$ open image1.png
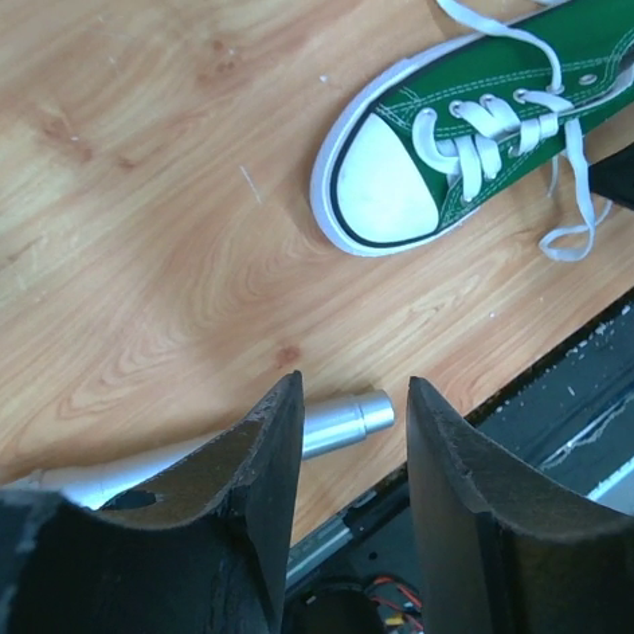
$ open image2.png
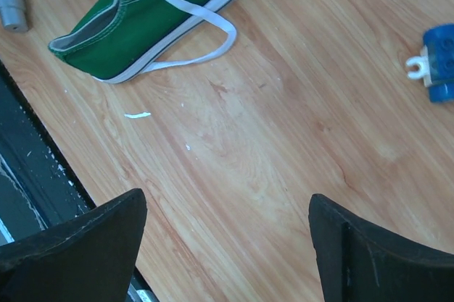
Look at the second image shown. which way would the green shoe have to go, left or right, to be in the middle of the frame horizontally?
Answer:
right
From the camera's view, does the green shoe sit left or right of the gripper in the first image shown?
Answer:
right
